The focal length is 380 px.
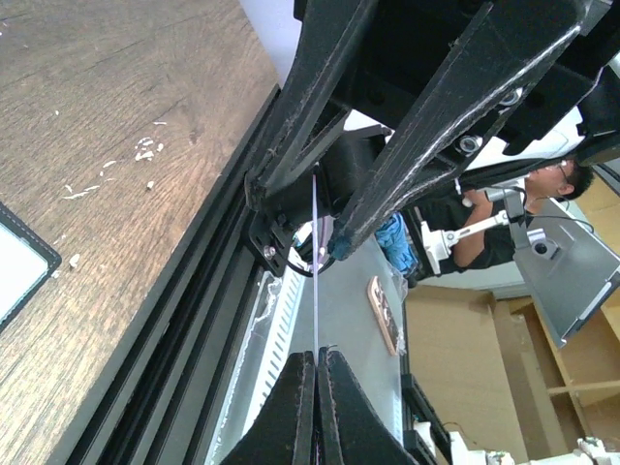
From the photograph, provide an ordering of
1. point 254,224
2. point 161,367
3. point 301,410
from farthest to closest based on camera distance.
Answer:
point 254,224 > point 161,367 > point 301,410

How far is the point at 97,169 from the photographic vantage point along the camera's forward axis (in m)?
0.258

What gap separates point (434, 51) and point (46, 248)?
0.217m

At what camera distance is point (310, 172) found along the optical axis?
42.7 centimetres

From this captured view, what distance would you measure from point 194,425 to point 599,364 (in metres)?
2.280

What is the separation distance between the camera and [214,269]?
1.114 feet

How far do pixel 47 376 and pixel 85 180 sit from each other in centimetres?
12.2

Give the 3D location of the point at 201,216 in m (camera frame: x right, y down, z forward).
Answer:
(-0.103, -0.018, 0.345)

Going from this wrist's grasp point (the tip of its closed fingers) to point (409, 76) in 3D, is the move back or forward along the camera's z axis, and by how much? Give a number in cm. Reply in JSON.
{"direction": "forward", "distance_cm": 4.1}

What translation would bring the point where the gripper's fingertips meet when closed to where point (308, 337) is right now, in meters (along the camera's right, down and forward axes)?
(-0.007, 0.087, 0.360)

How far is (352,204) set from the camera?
0.297 ft

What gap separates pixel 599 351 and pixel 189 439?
228.5 cm

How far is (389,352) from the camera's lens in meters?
0.730

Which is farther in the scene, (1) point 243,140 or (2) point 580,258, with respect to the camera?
(2) point 580,258

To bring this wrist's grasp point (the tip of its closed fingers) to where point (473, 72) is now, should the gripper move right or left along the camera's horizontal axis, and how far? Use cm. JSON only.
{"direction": "right", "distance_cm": 3.6}

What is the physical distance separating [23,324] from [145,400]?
8.9cm

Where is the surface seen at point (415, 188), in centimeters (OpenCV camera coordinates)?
(3.0, -1.4, 11.4)

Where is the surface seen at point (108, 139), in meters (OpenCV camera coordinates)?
(-0.149, -0.070, 0.274)

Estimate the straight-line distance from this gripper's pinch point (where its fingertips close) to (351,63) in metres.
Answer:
0.096

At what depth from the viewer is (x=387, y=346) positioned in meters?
0.724

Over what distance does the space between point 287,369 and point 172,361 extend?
217 millimetres

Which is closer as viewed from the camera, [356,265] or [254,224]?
[254,224]

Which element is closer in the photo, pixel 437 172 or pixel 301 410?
pixel 301 410

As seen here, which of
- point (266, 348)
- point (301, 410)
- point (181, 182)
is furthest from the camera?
point (266, 348)

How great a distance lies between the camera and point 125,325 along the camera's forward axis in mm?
244

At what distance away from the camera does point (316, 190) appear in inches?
16.83

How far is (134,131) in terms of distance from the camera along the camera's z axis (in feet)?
0.980
